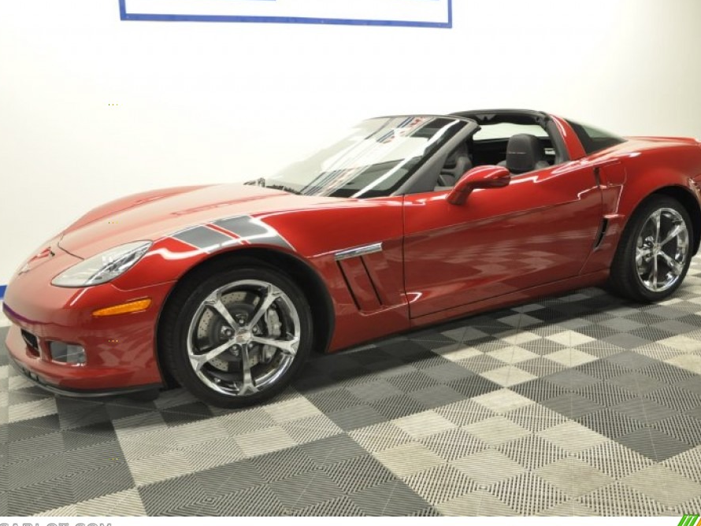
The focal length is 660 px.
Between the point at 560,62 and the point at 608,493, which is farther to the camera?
the point at 560,62

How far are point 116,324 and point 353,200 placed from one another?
3.44 ft

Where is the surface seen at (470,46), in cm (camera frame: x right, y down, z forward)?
(112, -202, 605)

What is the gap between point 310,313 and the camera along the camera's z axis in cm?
261

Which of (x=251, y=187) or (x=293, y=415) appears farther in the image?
(x=251, y=187)

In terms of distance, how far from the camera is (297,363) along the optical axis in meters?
2.60

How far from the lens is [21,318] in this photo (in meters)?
2.44

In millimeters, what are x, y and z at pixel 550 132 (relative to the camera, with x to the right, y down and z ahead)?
(1026, -670, 3349)

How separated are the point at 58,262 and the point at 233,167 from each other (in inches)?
110

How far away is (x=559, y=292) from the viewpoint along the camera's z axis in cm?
328

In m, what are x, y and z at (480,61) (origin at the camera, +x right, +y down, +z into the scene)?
(1.22, -1.90, 6.13)

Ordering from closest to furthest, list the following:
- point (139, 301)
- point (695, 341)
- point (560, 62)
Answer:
point (139, 301), point (695, 341), point (560, 62)

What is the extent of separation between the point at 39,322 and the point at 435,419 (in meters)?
1.45

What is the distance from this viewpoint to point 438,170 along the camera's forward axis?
2.91 m

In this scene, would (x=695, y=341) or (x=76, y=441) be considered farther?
(x=695, y=341)

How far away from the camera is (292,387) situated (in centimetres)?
273

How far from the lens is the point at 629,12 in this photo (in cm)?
725

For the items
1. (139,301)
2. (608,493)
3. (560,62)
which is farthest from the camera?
(560,62)

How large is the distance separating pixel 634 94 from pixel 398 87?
131 inches

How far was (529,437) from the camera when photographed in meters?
2.23

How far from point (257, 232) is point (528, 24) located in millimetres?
5038

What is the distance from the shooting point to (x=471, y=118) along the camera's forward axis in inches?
138

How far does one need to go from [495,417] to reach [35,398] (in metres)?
1.87
